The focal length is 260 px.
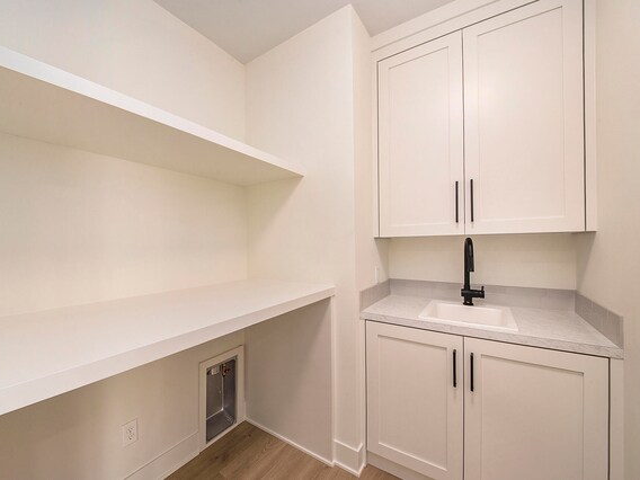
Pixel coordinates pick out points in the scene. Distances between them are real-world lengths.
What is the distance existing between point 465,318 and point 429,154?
969mm

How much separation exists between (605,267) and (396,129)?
114 centimetres

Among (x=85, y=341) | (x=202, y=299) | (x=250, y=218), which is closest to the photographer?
(x=85, y=341)

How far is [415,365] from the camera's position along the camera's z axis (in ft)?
4.32

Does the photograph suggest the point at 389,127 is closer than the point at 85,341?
No

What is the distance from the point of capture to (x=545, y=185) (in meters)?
1.28

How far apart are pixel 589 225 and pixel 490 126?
62cm

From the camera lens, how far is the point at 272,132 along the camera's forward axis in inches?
67.5

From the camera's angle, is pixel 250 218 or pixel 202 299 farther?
pixel 250 218

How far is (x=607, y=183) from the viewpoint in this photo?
1.11 meters

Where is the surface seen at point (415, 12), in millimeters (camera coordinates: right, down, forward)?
(516, -1248, 1482)

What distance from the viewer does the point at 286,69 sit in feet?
5.39

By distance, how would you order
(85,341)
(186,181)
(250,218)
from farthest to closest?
1. (250,218)
2. (186,181)
3. (85,341)

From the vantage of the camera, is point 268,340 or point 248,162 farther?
point 268,340

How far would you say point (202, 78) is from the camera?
1.56 m

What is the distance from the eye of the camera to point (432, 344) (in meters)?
1.27

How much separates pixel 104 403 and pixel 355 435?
1.20 m

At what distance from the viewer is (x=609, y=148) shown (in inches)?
42.9

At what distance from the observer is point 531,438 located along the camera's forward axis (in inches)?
43.3

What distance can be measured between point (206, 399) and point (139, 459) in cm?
39

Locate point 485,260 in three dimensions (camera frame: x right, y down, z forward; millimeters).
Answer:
(989, 126, 1654)

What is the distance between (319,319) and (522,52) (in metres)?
1.66

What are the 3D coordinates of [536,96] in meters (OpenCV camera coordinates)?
(1.01, -0.67, 1.29)
